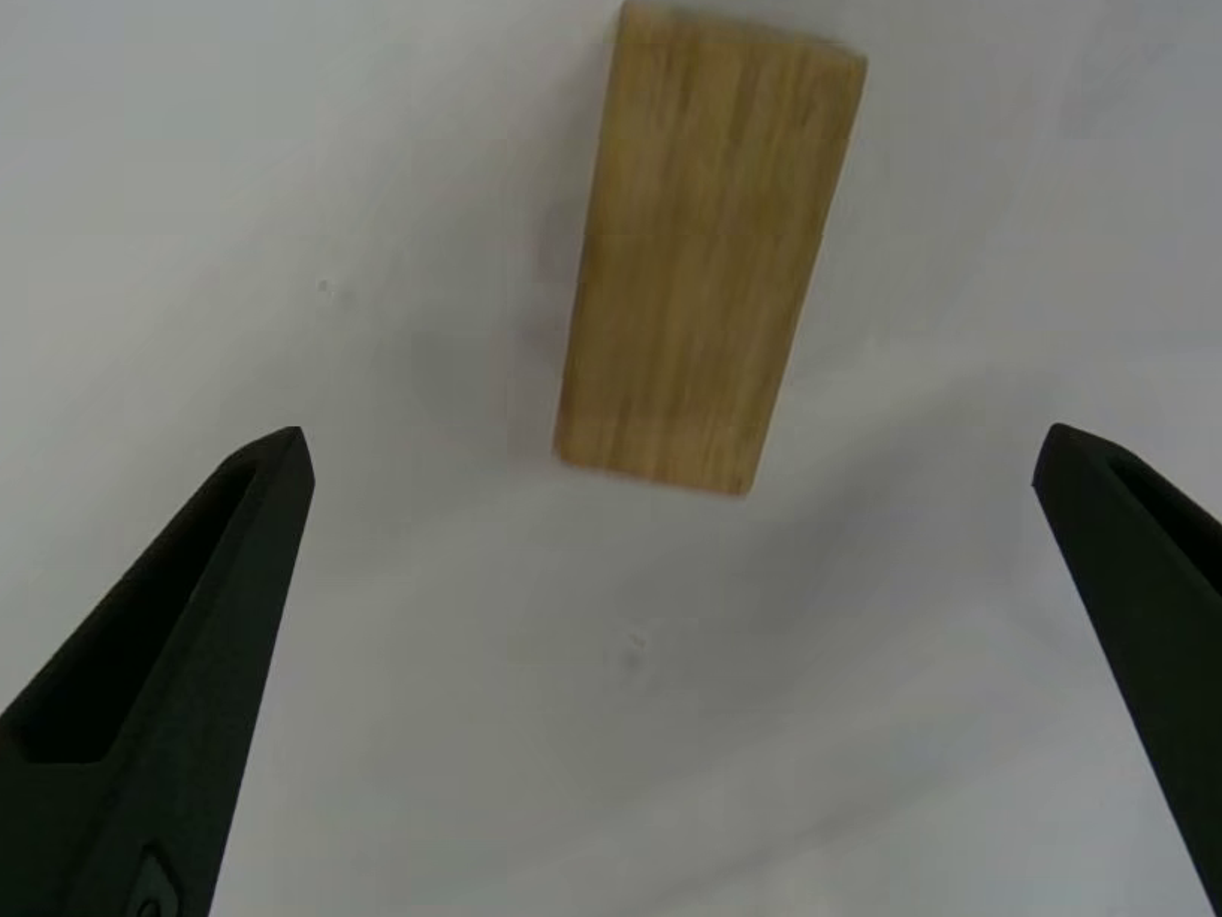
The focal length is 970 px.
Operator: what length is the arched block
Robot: 0.060 meters
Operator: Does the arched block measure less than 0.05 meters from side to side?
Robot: Yes
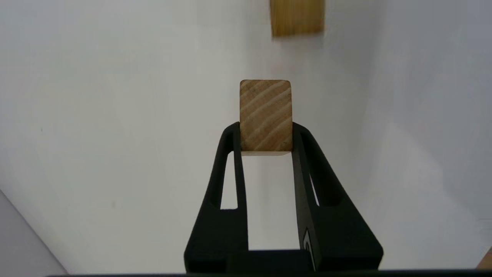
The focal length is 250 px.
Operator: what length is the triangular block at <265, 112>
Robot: 0.036 meters
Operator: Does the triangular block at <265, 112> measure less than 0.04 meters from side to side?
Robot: Yes
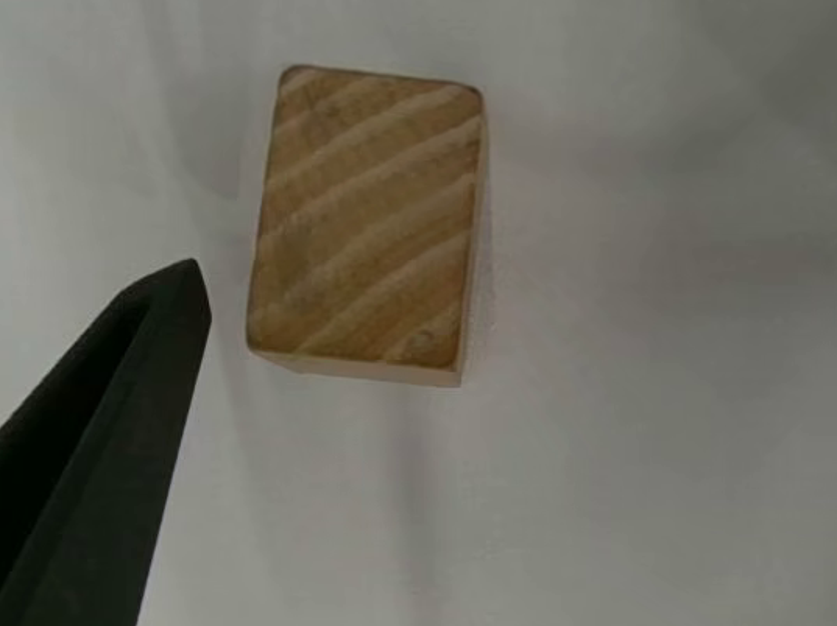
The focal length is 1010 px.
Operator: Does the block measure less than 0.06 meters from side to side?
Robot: Yes
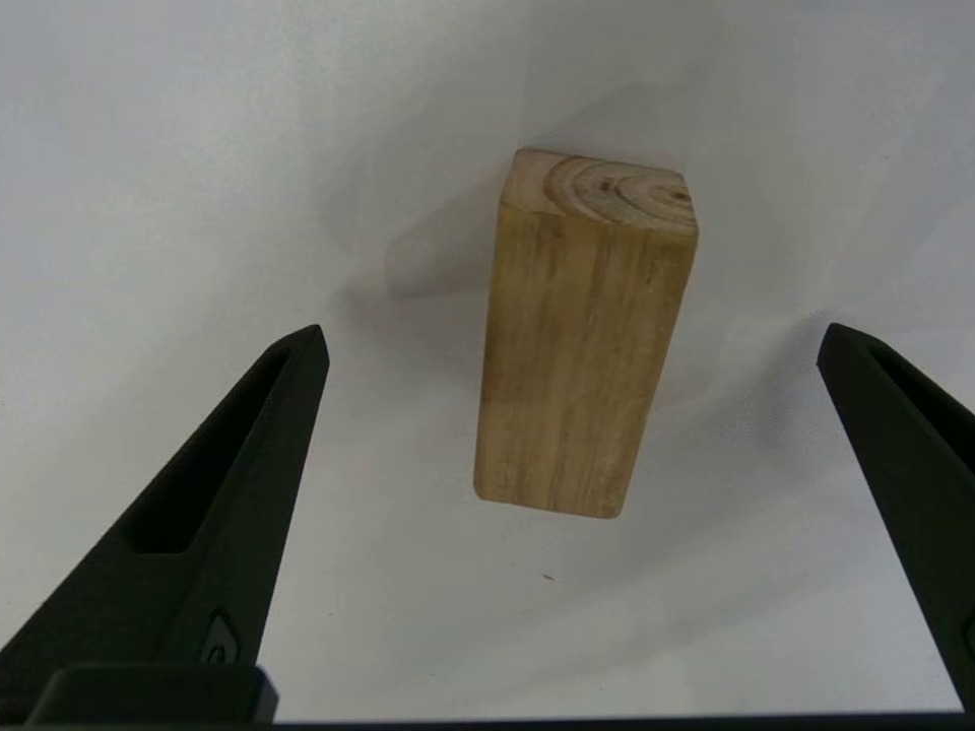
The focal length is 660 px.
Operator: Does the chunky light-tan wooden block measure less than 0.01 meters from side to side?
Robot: No
